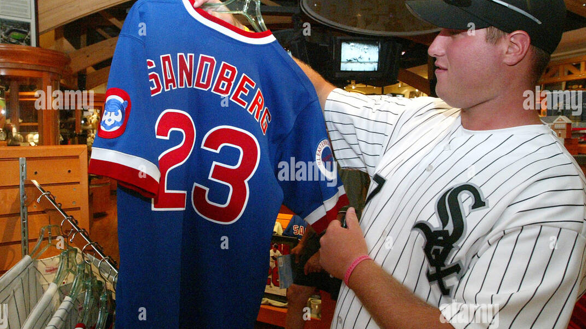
**From the camera, how far is the clear plastic hanger near 243,5?
A) 27.6 centimeters B) 119.5 centimeters C) 248.6 centimeters D) 57.4 centimeters**
B

**Distance of the black baseball cap near 495,14 from camera < 200 centimeters?
A) No B) Yes**
B

**Estimate the distance between the camera and the hanging garment near 203,183.
A) 111.9 centimeters B) 77.4 centimeters**
A

